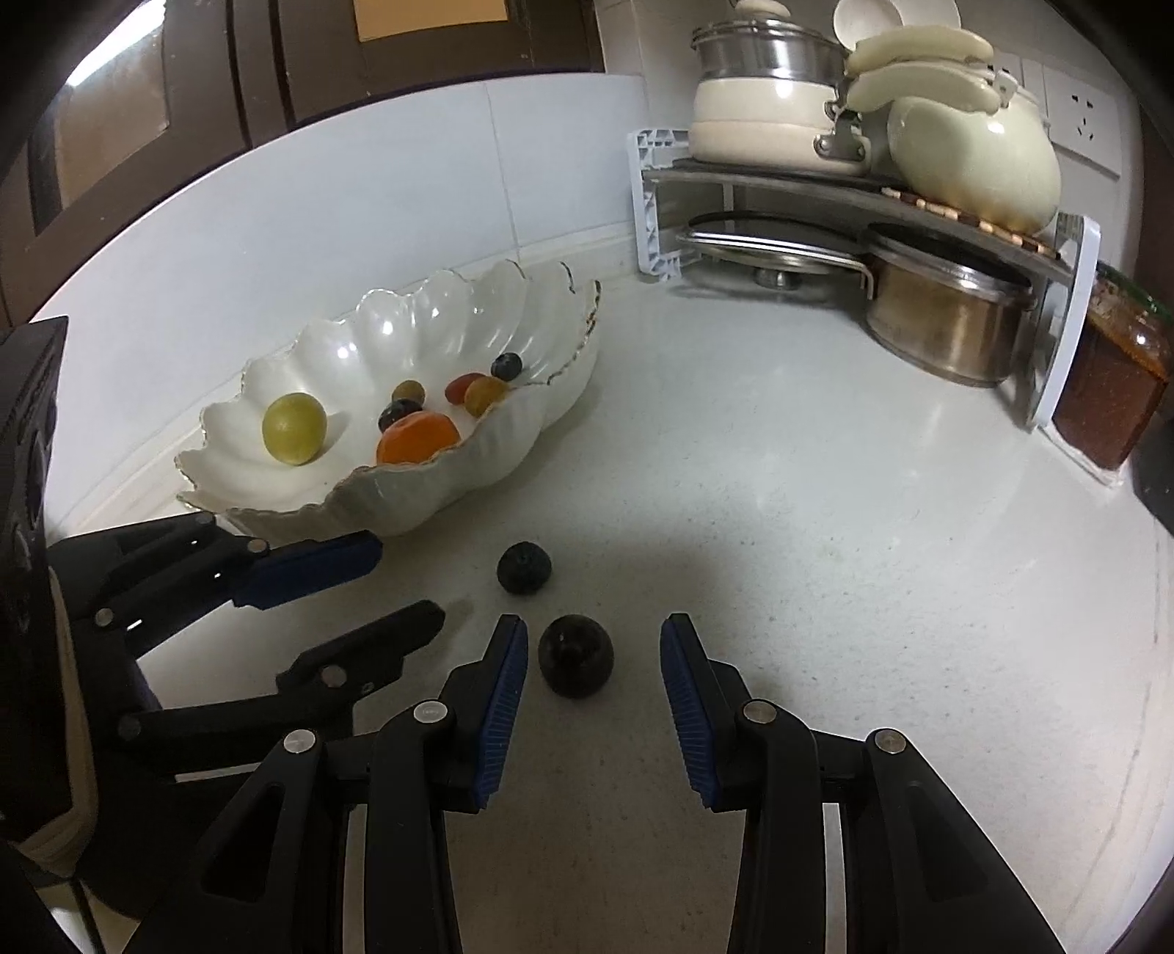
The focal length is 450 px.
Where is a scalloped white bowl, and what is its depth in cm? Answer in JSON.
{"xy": [434, 332], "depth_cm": 33.7}
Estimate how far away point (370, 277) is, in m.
0.333
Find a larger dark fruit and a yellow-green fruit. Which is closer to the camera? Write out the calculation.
Larger dark fruit: at (577, 657), depth ≈ 14.0 cm
Yellow-green fruit: at (295, 419), depth ≈ 24.3 cm
Compare the depths: 14.0 < 24.3
Closer: larger dark fruit
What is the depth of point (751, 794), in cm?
6.3
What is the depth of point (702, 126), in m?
0.282
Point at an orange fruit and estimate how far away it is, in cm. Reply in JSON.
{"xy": [417, 435], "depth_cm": 20.5}
